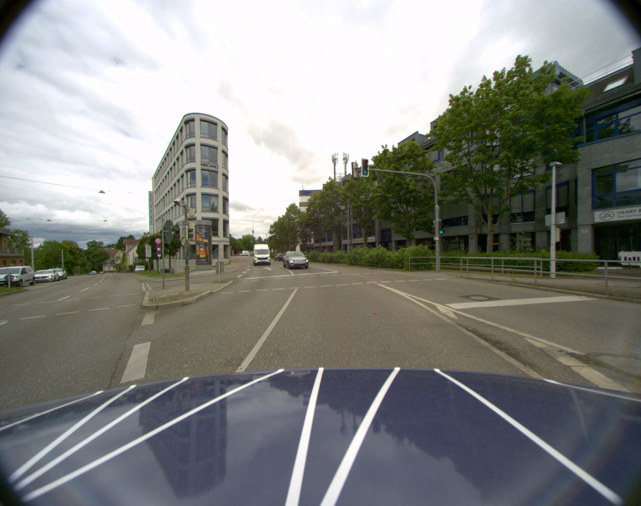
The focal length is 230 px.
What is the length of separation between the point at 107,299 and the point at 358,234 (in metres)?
35.6

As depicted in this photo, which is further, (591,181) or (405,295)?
(591,181)

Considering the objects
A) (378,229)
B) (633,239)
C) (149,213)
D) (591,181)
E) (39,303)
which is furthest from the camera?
(149,213)

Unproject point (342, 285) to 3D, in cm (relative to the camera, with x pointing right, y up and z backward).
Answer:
(96, -140, -1038)

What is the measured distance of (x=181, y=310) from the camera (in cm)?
726

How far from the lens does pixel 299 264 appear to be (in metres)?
19.9

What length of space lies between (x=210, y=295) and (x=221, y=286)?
3137 millimetres

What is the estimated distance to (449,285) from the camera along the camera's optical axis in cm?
943

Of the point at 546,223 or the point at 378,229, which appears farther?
the point at 378,229

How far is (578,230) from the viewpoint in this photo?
616 inches

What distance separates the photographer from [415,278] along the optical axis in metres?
11.8

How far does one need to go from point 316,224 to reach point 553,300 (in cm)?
3990

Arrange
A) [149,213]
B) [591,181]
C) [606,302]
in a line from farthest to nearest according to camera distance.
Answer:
[149,213] > [591,181] > [606,302]

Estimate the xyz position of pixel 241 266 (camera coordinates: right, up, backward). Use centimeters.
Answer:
(-912, -129, -2575)

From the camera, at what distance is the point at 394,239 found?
32.5 meters

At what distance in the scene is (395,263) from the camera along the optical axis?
16585 mm

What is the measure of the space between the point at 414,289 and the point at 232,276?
13911 mm

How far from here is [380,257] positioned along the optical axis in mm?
18559

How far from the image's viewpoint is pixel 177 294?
408 inches

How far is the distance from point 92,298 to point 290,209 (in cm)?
5050

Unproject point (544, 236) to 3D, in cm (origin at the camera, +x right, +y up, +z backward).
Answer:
(2004, 175, -2021)

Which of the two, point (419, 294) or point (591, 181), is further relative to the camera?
point (591, 181)

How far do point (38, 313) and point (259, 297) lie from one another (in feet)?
24.6
